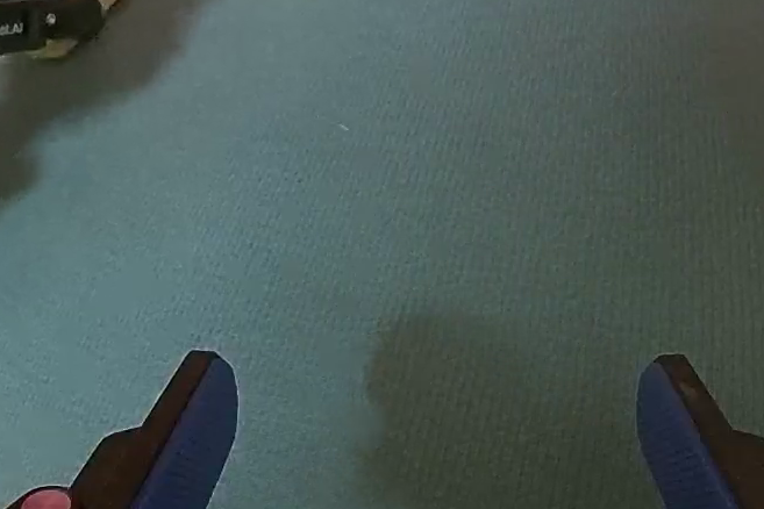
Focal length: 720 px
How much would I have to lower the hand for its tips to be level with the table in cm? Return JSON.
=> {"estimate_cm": 2.0}
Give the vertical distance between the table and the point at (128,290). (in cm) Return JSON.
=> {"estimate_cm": 0.0}
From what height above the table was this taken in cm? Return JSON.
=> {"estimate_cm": 13.6}
